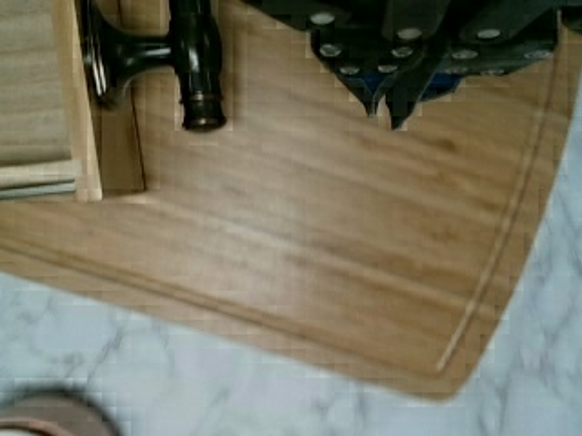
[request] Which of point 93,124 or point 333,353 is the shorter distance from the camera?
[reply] point 93,124
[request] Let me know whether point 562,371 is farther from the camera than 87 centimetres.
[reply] No
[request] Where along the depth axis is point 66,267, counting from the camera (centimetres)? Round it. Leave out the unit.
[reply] 37
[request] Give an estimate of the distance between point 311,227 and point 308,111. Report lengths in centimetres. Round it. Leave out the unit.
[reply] 8
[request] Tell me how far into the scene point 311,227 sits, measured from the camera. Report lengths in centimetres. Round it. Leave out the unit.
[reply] 37
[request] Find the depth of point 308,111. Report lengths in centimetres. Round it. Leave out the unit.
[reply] 37
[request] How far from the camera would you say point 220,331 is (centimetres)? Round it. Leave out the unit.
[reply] 38
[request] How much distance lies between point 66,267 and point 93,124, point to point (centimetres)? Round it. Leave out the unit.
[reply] 14
